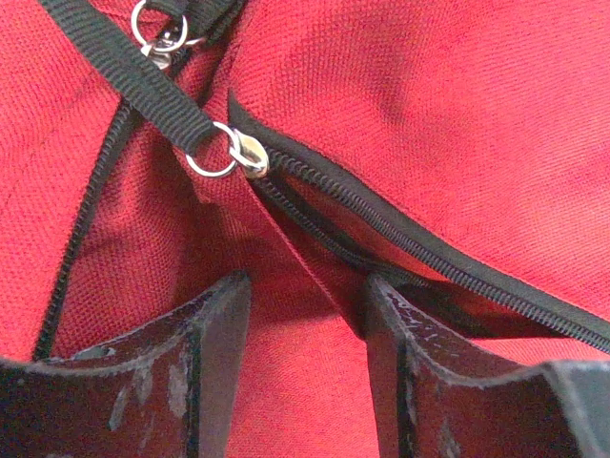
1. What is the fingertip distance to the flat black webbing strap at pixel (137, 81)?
about 0.085m
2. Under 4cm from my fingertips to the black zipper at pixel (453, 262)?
no
